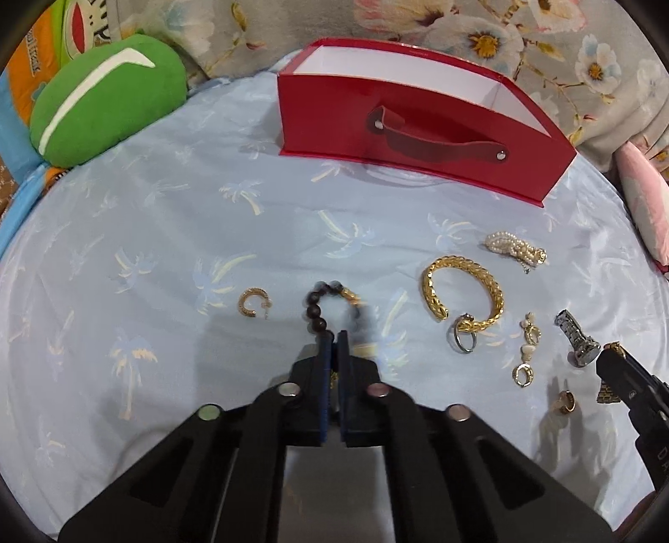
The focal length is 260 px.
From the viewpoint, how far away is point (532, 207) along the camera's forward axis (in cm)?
24.1

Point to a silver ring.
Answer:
(464, 337)

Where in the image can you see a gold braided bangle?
[461, 289]

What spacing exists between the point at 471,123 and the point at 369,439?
9.94 inches

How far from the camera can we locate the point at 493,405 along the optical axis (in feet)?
0.378

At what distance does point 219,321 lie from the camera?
0.452 feet

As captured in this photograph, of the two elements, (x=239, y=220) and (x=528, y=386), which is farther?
(x=239, y=220)

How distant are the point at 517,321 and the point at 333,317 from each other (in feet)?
0.426

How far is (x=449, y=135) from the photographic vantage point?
0.206m

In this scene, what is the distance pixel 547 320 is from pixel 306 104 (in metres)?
0.275

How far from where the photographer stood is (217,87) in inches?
15.37

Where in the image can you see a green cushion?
(106, 99)

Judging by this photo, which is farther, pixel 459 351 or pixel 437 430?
pixel 459 351

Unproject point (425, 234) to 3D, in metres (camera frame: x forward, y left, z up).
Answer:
(0.191, -0.070, 0.029)

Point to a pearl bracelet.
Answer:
(516, 248)

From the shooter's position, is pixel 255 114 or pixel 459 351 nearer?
pixel 459 351

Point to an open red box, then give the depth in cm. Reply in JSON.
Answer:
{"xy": [402, 137], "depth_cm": 18.7}

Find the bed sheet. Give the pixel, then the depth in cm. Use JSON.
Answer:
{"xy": [165, 251], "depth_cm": 16.5}

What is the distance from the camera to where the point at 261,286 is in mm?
154

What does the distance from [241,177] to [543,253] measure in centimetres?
28.4

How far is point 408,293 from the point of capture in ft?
0.519

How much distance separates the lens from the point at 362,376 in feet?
0.297

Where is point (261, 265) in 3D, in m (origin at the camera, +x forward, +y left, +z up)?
(0.163, 0.047, 0.004)
